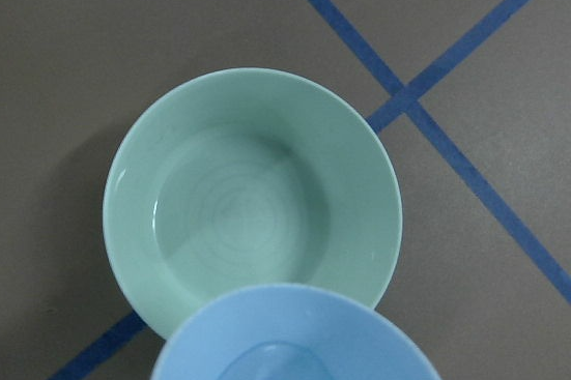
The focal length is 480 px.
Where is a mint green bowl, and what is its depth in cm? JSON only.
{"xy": [250, 178], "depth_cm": 23.1}
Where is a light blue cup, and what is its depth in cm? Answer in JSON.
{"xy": [277, 361], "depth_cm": 16.8}
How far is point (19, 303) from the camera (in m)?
0.216
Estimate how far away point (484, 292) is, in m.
0.240
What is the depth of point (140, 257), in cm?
20.8
